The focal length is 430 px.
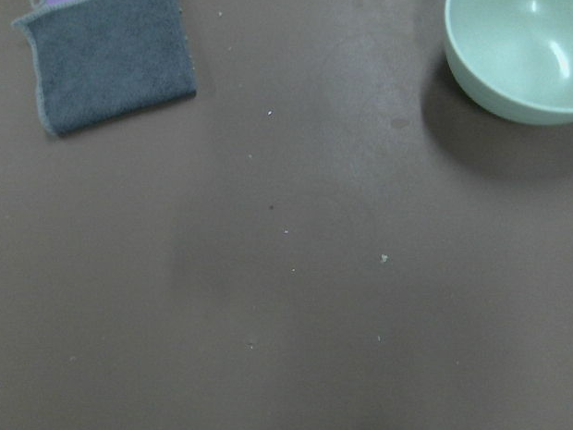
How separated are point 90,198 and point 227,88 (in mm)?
133

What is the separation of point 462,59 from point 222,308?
218mm

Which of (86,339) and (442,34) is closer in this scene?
(86,339)

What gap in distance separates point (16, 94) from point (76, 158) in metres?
0.083

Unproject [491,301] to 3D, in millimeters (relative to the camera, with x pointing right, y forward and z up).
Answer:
(131, 272, -56)

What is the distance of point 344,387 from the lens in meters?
0.268

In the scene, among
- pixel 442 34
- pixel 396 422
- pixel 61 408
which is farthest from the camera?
pixel 442 34

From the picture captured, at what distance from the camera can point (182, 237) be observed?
0.303 metres

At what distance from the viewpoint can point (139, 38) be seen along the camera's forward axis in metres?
0.340

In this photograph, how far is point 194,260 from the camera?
0.298m

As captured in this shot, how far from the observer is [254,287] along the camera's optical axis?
28.9cm

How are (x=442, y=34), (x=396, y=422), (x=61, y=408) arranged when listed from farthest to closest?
(x=442, y=34) → (x=61, y=408) → (x=396, y=422)

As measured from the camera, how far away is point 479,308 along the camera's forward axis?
27.2cm

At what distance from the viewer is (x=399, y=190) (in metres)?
0.296

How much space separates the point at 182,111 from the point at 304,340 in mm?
193

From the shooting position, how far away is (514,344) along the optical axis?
0.265 meters

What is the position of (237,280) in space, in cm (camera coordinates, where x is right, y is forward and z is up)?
(-3.4, 29.2, -4.5)

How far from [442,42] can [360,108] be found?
0.082m

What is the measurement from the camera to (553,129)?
0.297 m

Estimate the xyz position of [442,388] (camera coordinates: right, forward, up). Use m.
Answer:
(0.096, 0.262, -0.107)

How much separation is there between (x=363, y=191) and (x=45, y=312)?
0.238m

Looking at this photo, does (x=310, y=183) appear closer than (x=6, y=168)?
Yes
